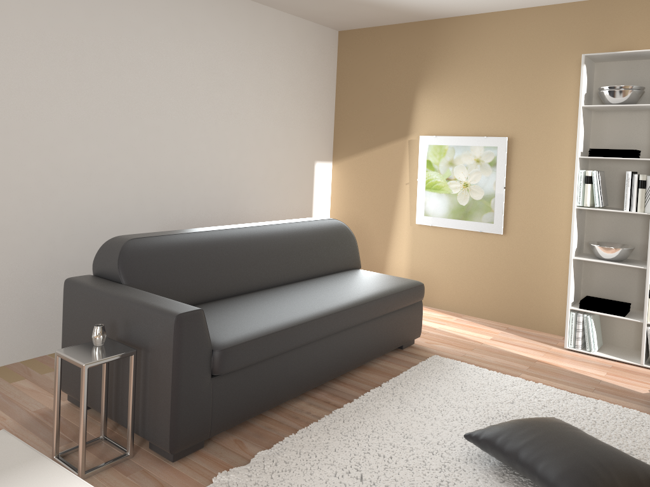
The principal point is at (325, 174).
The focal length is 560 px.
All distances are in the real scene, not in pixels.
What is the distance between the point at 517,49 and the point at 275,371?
3.29 metres

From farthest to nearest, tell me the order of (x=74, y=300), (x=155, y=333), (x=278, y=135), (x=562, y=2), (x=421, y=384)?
(x=278, y=135) > (x=562, y=2) > (x=421, y=384) > (x=74, y=300) > (x=155, y=333)

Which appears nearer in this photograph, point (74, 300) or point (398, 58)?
point (74, 300)

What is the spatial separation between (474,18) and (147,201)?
3.12 metres

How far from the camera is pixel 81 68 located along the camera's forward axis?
11.8 ft

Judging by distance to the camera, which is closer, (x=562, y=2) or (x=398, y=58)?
(x=562, y=2)

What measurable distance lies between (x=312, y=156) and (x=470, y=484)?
3.63 m

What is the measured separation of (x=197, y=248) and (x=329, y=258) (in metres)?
1.17

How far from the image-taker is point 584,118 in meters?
4.09

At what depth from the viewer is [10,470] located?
108 cm

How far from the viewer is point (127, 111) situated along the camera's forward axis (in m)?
3.87

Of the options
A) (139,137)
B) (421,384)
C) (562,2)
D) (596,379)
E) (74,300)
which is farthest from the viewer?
(562,2)

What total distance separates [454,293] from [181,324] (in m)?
3.20

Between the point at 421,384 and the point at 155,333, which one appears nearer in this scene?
the point at 155,333

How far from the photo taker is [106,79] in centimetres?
374

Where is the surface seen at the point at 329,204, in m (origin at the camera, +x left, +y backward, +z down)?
(-0.04, -5.78, 0.31)

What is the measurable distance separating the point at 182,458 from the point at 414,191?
10.9 feet

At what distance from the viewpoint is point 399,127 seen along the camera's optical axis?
5.30m

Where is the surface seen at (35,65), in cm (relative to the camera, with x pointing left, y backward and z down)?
(174, -337, -66)

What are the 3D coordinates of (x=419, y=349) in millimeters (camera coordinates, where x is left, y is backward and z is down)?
(-671, -3952, 1236)

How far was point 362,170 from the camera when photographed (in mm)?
5553

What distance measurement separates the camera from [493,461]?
2.44 metres

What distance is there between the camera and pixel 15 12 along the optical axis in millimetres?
3260
